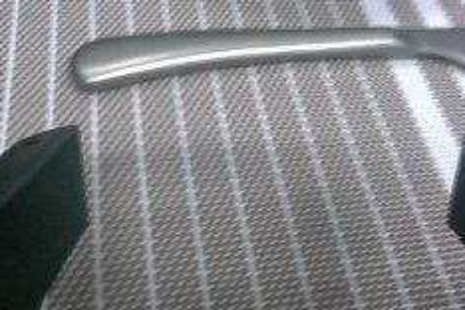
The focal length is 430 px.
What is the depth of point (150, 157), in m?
0.125
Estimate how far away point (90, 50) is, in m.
0.139
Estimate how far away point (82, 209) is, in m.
0.096
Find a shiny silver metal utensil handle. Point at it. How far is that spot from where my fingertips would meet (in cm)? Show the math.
Where the fingertips would meet: pixel (265, 164), depth ≈ 11.4 cm
Shiny silver metal utensil handle: pixel (118, 60), depth ≈ 14.0 cm
Ahead = object depth - fingertip depth = 14.0 - 11.4 = 2.6 cm
Right of the fingertips ≈ -4.5 cm
Down from the fingertips ≈ -3.2 cm
Total distance = √(ahead² + right² + down²) = √(2.6² + (-4.5)² + (-3.2)²) = 6.1 cm
